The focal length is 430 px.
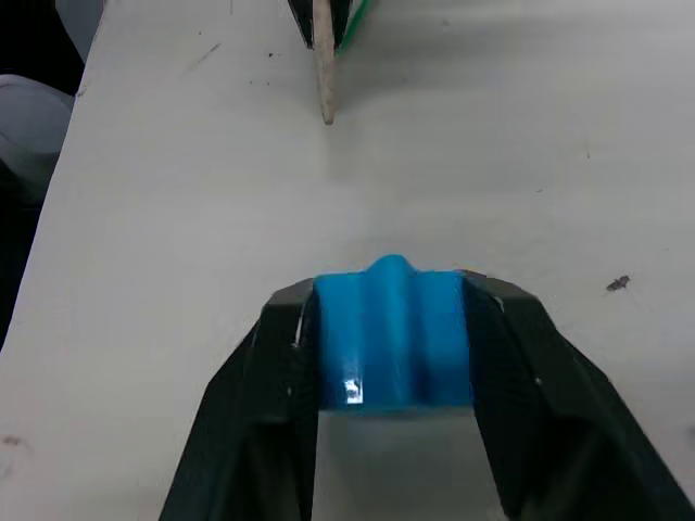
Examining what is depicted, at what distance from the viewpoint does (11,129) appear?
0.970ft

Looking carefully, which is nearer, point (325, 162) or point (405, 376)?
point (405, 376)

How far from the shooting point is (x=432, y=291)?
0.09 meters

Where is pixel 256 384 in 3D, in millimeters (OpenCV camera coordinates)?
(-13, 19, 63)

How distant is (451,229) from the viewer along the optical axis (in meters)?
0.12

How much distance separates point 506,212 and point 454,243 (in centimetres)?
1.9

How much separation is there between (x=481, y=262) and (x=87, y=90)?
0.489 feet

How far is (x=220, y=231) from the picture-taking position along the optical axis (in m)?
0.12

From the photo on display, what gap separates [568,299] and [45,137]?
1.152 ft

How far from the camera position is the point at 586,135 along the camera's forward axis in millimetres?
137

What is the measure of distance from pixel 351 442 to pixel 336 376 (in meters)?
0.02

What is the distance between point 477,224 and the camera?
122mm

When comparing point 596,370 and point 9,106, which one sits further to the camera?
point 9,106

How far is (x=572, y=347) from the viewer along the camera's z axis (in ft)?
0.22

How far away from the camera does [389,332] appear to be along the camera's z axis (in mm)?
82

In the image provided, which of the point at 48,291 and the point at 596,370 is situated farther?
the point at 48,291

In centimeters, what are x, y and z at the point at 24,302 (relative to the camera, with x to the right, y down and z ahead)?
(-9.0, 1.3, 11.7)

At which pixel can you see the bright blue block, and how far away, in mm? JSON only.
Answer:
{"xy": [391, 332], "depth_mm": 82}
